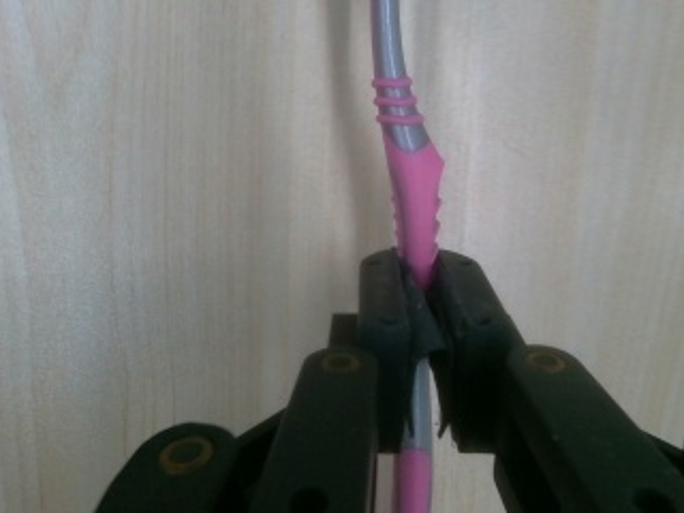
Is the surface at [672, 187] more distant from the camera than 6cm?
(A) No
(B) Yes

(B)

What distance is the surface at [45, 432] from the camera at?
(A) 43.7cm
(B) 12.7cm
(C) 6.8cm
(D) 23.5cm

(B)

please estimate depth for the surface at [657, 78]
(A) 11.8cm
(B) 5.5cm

(A)

